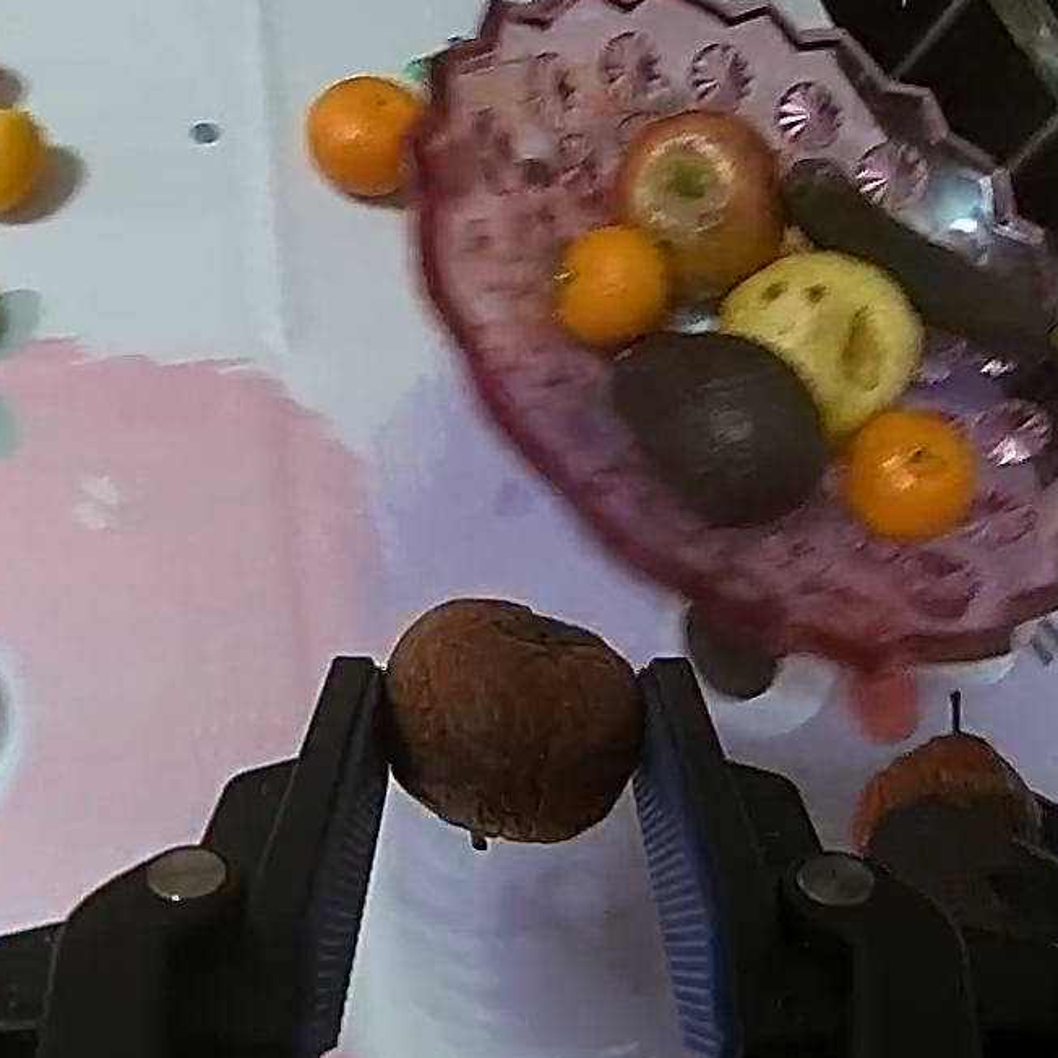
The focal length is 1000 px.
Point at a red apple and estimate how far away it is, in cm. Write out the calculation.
Pixel: (703, 176)
Opposite edges: (650, 125), (761, 267)
Apparent span = √((761 − 650)² + (267 − 125)²) = 180 px
Actual span ≈ 6.3 cm
Depth = focal length × actual span ÷ apparent span = 1000 × 6.3 ÷ 180 = 35.0 cm
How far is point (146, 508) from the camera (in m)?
0.282
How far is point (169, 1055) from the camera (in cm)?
6.0
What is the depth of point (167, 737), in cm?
25.5
